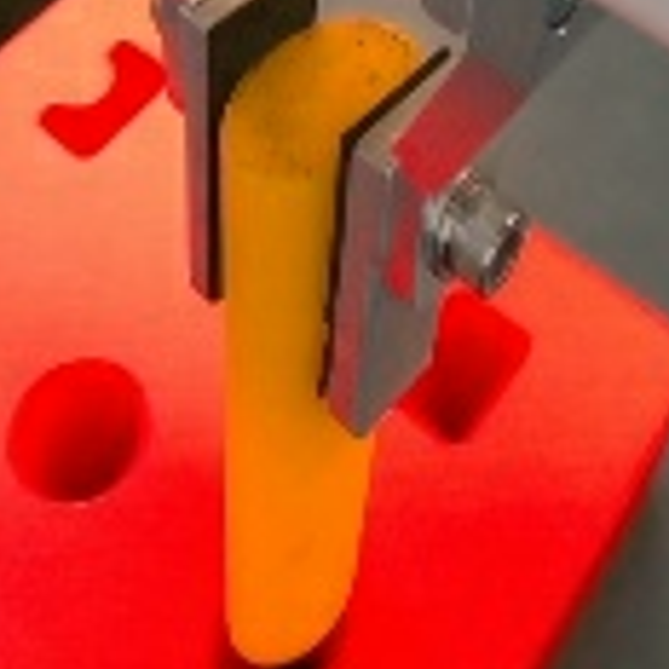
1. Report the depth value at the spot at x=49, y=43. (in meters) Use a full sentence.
The camera is separated from the spot at x=49, y=43 by 0.311 m.
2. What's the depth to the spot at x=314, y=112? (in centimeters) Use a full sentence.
In this image, the depth of the spot at x=314, y=112 is roughly 12.8 cm.
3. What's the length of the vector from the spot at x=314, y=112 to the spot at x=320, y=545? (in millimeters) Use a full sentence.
In the real scene, the spot at x=314, y=112 and the spot at x=320, y=545 are separated by 62 mm, point to point.
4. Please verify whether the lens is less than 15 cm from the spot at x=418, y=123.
Yes.
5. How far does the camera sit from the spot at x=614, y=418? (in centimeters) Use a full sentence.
The camera is separated from the spot at x=614, y=418 by 23.9 cm.
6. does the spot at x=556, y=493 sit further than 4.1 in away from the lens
Yes.
